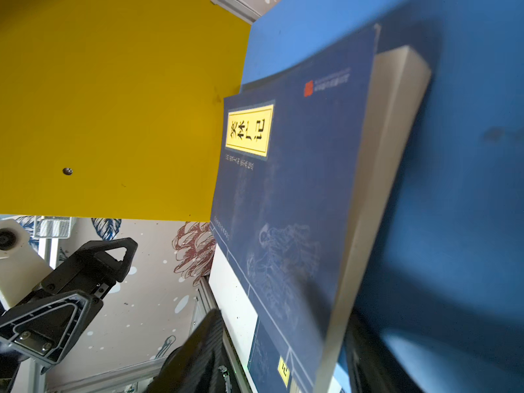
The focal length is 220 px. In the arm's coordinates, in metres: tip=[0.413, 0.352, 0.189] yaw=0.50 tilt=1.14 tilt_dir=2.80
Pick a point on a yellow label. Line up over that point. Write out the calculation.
Yellow label: at (249, 121)
Going straight down, the gripper lands at: (303, 315)
Offset right in the picture: about -0.046 m
Offset up in the picture: about 0.116 m
Picture right, in the arm's axes = (cos(yaw), sin(yaw)) = (cos(0.50), sin(0.50)) = (0.878, 0.479)
Picture up, in the arm's axes = (-sin(yaw), cos(yaw)) = (-0.479, 0.878)
Move = offset right * picture right + offset up * picture up = -0.046 * (0.878, 0.479) + 0.116 * (-0.479, 0.878) = (-0.096, 0.080) m
Target = tip + move = (0.413, 0.352) + (-0.096, 0.080) = (0.317, 0.432) m
Distance to move = sqrt((-0.096)^2 + 0.080^2) = 0.125 m
Already lined up (within 0.02 m)? 0.125 >= 0.02, so no
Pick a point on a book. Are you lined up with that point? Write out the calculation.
Book: at (314, 138)
Going straight down, the gripper lands at: (303, 315)
Offset right in the picture: about 0.023 m
Offset up in the picture: about 0.072 m
Picture right, in the arm's axes = (cos(yaw), sin(yaw)) = (cos(0.50), sin(0.50)) = (0.878, 0.479)
Picture up, in the arm's axes = (-sin(yaw), cos(yaw)) = (-0.479, 0.878)
Move = offset right * picture right + offset up * picture up = 0.023 * (0.878, 0.479) + 0.072 * (-0.479, 0.878) = (-0.014, 0.074) m
Target = tip + move = (0.413, 0.352) + (-0.014, 0.074) = (0.399, 0.426) m
Distance to move = sqrt((-0.014)^2 + 0.074^2) = 0.075 m
Lined up (within 0.02 m)? 0.075 >= 0.02, so no
